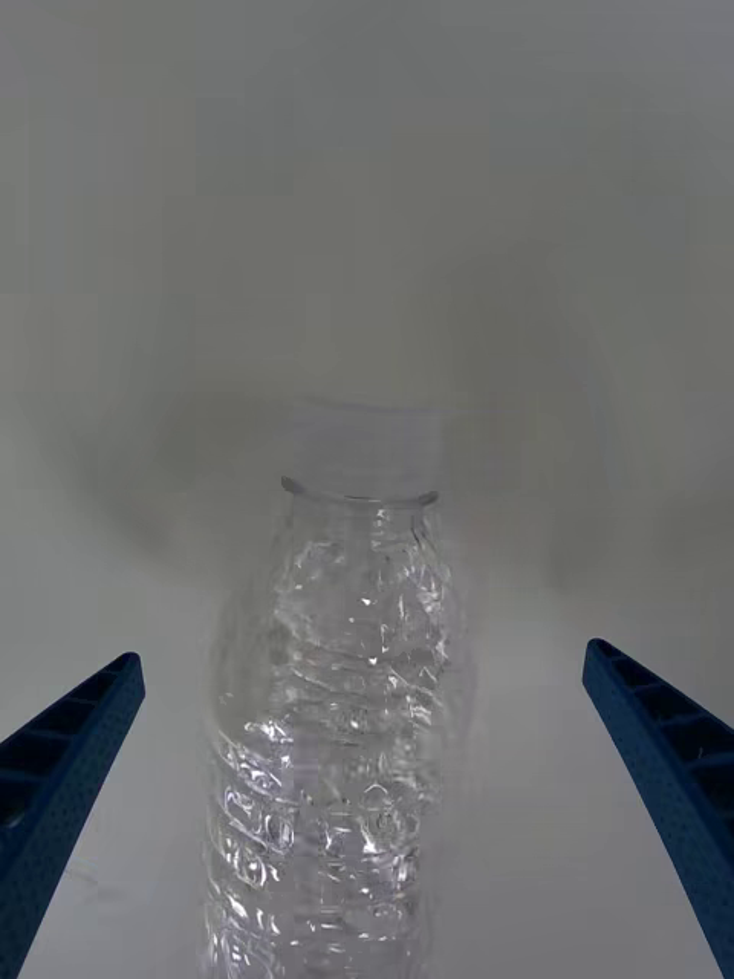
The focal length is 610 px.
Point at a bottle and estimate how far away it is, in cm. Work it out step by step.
Position in the image: (335, 722)
Opposite edges: (211, 691), (460, 699)
Span in the image = √((460 - 211)² + (699 - 691)²) = 249 px
Physical span ≈ 7.3 cm
Depth = focal length × physical span / span in the image = 610 × 7.3 / 249 = 17.9 cm
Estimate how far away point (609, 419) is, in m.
0.145
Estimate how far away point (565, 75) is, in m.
0.130
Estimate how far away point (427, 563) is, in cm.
15.9
